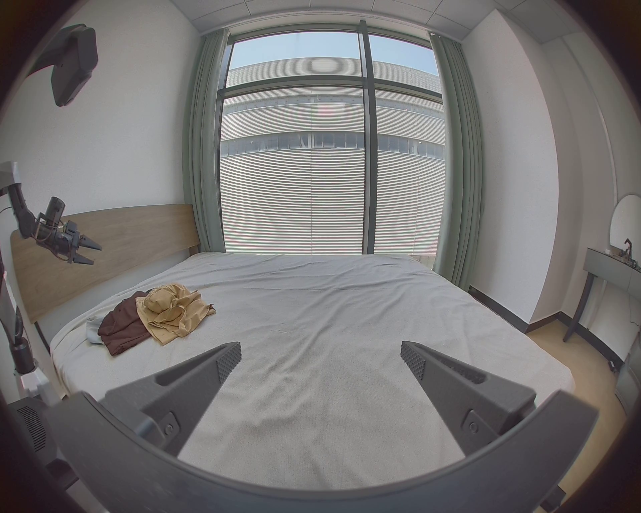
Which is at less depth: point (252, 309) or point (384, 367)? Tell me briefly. Point (384, 367), I think.
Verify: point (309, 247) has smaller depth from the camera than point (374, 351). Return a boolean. false
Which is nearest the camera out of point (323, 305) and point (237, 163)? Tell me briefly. Looks like point (323, 305).
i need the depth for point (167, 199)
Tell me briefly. 112.4 cm from the camera.
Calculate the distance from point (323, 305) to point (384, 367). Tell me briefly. It comes to 36.0 cm.
